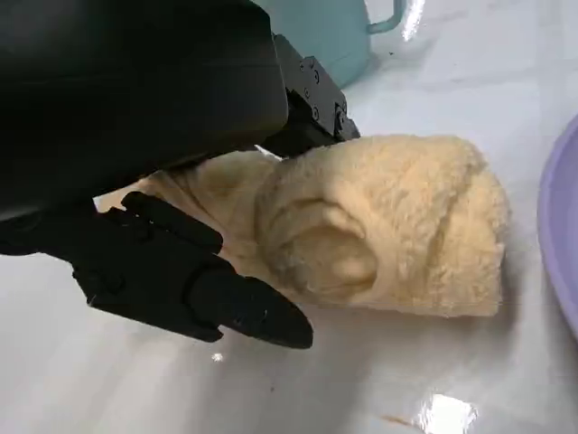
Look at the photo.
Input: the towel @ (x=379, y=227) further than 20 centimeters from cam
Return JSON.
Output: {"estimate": false}
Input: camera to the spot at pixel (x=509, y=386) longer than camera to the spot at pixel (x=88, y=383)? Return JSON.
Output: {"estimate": false}
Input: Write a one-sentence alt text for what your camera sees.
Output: A black robotic gripper is positioned at a rolled-up, pale yellow towel on a shiny white surface.
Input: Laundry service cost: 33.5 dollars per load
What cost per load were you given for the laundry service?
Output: The laundry service costs 33.5 dollars per load.
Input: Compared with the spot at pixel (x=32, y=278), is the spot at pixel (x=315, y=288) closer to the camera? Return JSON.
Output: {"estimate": true}
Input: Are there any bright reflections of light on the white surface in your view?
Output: Yes, a few bright glare spots.
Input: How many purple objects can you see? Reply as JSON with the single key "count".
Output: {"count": 1}
